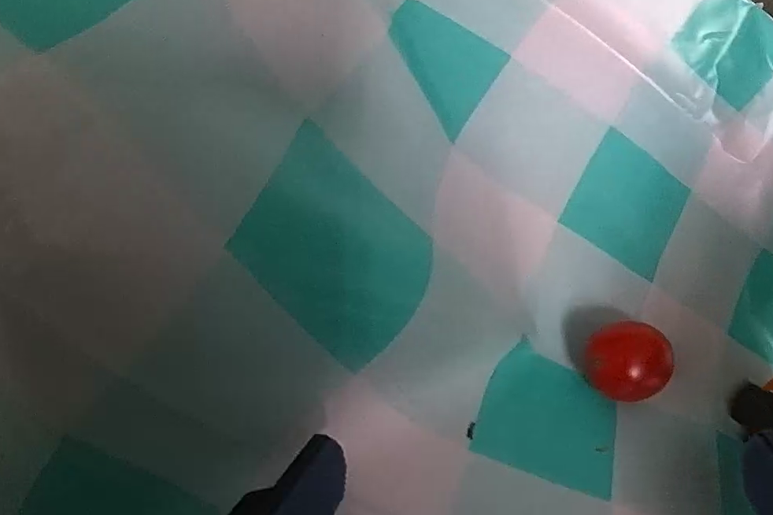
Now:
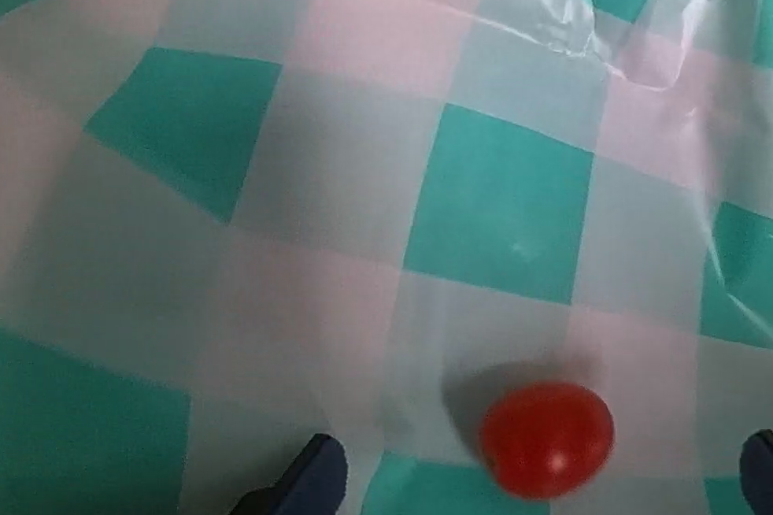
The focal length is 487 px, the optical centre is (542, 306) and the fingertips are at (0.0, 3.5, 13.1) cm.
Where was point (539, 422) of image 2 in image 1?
[634, 342]
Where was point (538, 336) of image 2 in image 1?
[629, 296]
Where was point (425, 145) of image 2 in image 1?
[591, 148]
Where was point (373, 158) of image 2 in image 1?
[557, 143]
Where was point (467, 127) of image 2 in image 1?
[619, 146]
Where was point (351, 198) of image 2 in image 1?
[536, 164]
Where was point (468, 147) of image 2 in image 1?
[616, 159]
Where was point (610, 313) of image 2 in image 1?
[674, 298]
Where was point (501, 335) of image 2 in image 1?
[607, 288]
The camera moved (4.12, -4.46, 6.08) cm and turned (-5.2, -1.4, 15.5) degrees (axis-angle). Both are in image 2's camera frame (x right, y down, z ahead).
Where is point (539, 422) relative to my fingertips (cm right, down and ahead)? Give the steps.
Same point in image 1: (634, 342)
Lens distortion: small
With the camera's turn undone = (634, 342) rotated by (5.2, 1.4, -15.5) degrees = (647, 271)
Parallax in y = 271 - 422 = -151 px
Pixels from centre = 271 - 306 = -35 px
Depth = (focal length * move down - pixels from centre * move ahead) / parallax = (487 * (-4.46) - (-35) * 6.08) / (-151) = (-2172.02 - (-212.8)) / (-151) = -1959.22 / (-151) = 13.0 cm
Right of the camera = (x - centre x) * depth / focal length = (539 - 542) * 13.0 / 487 = -0.1 cm
Down from the camera = (y - centre y) * depth / focal length = (422 - 306) * 13.0 / 487 = 3.1 cm
Offset = (right, down, depth) - fingertips = (-0.1, 3.1, 13.0) - (0.0, 3.5, 13.1) = (-0.1, -0.4, -0.1) cm
Is that point where the fingertips would close? yes
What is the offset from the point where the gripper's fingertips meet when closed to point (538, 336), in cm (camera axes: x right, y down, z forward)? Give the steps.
Same point in image 1: (629, 296)
Lens distortion: small
With the camera's turn undone = (629, 296) rotated by (5.2, 1.4, -15.5) degrees = (630, 227)
Parallax in y = 227 - 336 = -109 px
Pixels from centre = 227 - 306 = -79 px
Depth = (focal length * move down - pixels from centre * move ahead) / parallax = (487 * (-4.46) - (-79) * 6.08) / (-109) = (-2172.02 - (-480.32)) / (-109) = -1691.7 / (-109) = 15.5 cm
Right of the camera = (x - centre x) * depth / focal length = (538 - 542) * 15.5 / 487 = -0.1 cm
Down from the camera = (y - centre y) * depth / focal length = (336 - 306) * 15.5 / 487 = 1.0 cm
Offset = (right, down, depth) - fingertips = (-0.1, 1.0, 15.5) - (0.0, 3.5, 13.1) = (-0.1, -2.5, 2.4) cm
Is that point where the fingertips would close? no
